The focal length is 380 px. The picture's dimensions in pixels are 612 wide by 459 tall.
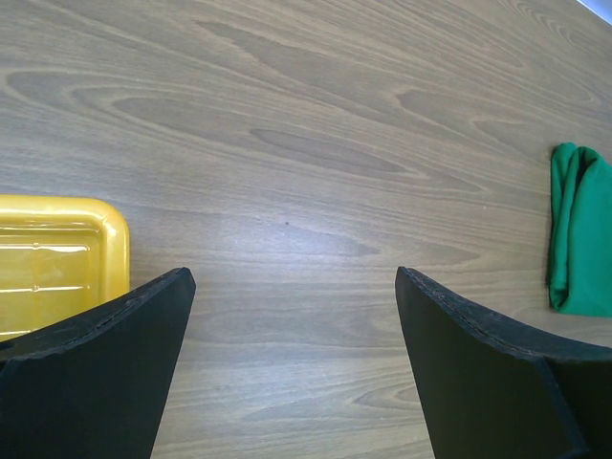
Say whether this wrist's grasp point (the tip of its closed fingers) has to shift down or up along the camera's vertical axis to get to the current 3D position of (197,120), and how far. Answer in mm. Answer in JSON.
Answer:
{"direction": "up", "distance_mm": 100}

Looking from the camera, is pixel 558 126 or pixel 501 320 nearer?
pixel 501 320

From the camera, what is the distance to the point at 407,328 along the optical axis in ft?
0.45

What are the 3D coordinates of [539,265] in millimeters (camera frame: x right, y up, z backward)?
(276, -36, -444)

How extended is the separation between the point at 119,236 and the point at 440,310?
0.16 metres

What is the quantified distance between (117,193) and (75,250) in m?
0.04

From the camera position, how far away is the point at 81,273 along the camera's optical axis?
23.1cm

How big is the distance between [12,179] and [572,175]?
565mm

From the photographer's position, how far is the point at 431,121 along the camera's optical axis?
0.38 meters

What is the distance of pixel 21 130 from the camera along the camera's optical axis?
8.77 inches

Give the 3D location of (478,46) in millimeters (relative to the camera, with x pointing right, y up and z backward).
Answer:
(192, 213, -419)

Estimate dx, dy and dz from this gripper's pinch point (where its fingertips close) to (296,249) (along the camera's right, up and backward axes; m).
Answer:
(-0.004, 0.005, -0.151)

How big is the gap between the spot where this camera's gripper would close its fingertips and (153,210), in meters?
0.15

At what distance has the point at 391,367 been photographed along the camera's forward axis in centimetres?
33.5

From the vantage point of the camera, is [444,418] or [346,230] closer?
[444,418]

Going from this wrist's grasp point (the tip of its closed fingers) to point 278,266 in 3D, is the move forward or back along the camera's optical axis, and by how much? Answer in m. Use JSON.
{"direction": "forward", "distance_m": 0.143}

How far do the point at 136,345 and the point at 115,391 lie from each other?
14 mm

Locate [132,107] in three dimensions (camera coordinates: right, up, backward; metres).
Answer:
(-0.119, 0.086, -0.252)

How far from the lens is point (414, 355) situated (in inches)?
5.08

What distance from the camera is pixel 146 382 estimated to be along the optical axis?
0.359ft

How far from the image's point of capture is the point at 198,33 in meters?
0.28

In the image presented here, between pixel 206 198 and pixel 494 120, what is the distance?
341 millimetres

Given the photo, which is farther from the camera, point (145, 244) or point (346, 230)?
point (346, 230)

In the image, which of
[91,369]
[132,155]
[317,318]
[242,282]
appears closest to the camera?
[91,369]

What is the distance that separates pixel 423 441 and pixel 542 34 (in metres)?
0.51

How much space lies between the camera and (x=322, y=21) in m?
0.33

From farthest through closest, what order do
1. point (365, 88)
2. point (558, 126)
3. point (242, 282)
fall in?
point (558, 126), point (365, 88), point (242, 282)
